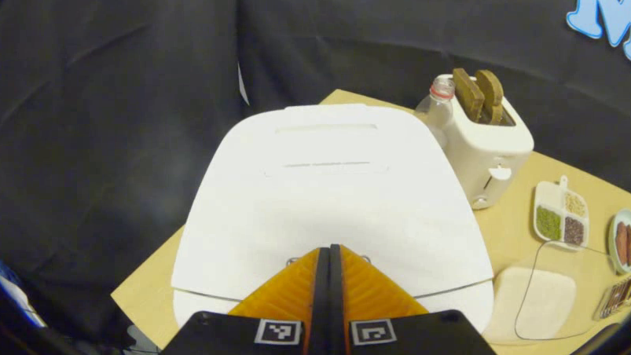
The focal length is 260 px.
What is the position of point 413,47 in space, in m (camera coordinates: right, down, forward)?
(0.247, -0.365, 0.514)

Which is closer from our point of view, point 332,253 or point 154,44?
point 332,253

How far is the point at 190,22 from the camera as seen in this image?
54.0 cm

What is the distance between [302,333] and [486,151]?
33.5 cm

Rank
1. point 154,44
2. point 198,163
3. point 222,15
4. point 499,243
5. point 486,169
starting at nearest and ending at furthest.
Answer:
point 486,169, point 499,243, point 154,44, point 222,15, point 198,163

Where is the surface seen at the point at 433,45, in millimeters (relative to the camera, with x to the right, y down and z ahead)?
(290, -361, 483)

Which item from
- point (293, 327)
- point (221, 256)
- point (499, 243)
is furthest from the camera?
point (499, 243)

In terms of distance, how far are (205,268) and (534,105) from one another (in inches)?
30.48

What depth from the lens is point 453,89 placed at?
0.290 meters

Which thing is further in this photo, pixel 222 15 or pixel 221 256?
pixel 222 15

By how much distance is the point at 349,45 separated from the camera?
1.942ft

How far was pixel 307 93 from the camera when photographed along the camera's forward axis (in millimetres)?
802

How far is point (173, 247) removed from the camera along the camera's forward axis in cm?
41.6

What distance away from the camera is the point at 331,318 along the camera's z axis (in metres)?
0.087

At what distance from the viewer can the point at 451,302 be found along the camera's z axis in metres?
0.141

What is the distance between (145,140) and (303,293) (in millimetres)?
740

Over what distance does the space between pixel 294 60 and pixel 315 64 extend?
0.078 meters

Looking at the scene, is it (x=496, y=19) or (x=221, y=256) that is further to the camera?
(x=496, y=19)

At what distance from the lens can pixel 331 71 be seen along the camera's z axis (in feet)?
2.261

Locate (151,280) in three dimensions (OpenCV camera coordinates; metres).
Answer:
(-0.307, 0.232, 0.360)

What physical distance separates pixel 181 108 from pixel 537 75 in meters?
1.017

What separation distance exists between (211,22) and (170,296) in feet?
2.703

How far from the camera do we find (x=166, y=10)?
1.495 ft
